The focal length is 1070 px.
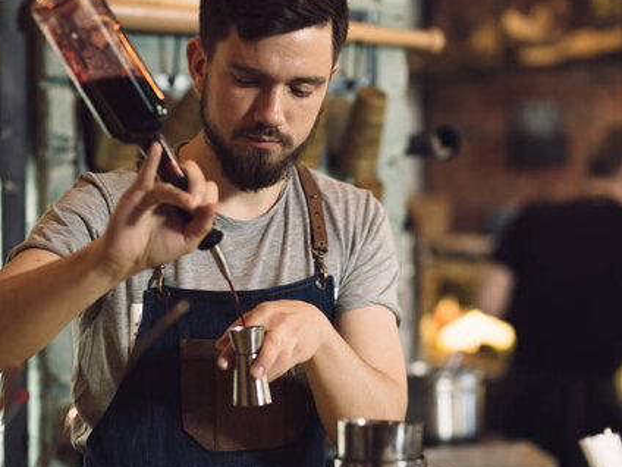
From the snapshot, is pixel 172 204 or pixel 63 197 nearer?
pixel 172 204

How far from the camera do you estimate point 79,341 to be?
1.76 metres

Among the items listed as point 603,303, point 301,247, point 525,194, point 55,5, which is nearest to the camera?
point 55,5

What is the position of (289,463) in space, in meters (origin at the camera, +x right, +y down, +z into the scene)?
(-0.03, 0.38, 1.74)

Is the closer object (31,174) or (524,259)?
(31,174)

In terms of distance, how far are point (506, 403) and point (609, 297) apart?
74cm

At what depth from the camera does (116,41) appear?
133 cm

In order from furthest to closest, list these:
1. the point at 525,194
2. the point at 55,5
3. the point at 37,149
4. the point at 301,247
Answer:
the point at 525,194 > the point at 37,149 > the point at 301,247 > the point at 55,5

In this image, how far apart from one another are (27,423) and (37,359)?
182 millimetres

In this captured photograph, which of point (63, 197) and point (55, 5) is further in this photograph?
point (63, 197)

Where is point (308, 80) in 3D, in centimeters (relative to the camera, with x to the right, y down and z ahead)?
(0, -23, 161)

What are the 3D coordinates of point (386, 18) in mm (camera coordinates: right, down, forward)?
(219, -624, 3112)

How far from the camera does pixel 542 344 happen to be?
4420mm

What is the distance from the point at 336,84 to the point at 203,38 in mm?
1356

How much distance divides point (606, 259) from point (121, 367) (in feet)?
9.42

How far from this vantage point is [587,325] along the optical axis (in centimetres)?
429

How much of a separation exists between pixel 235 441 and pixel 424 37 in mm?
1624

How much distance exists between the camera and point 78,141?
283 cm

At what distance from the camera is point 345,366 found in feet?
5.25

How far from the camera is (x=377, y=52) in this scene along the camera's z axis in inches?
121

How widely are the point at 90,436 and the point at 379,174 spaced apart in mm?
1594

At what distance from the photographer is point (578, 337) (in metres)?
4.32

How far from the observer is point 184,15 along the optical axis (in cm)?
271
